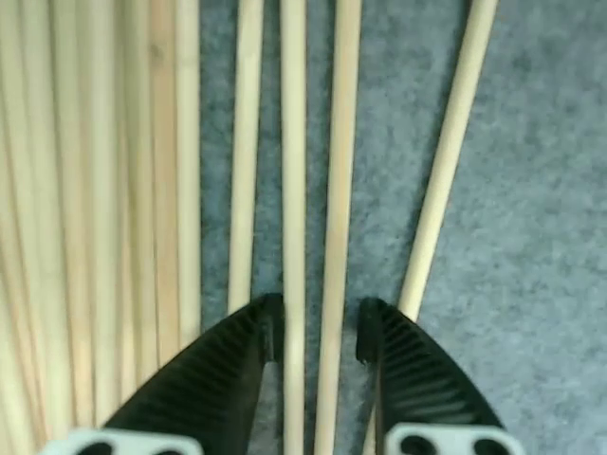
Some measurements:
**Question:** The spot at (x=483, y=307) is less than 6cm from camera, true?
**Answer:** No.

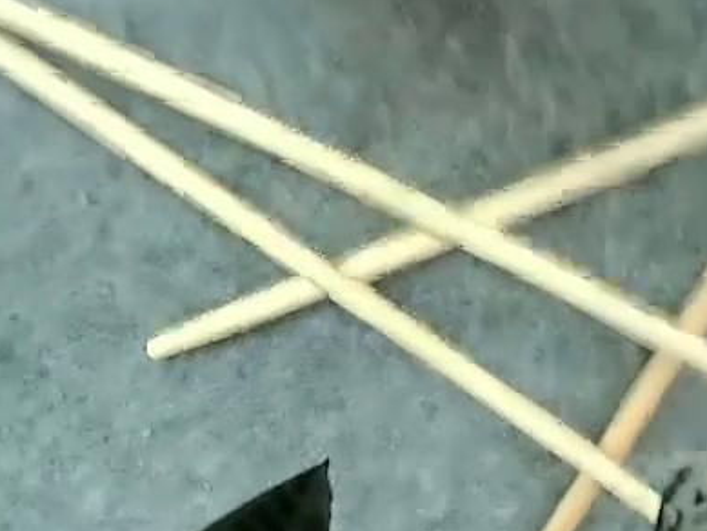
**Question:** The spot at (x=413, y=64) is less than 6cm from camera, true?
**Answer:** No.

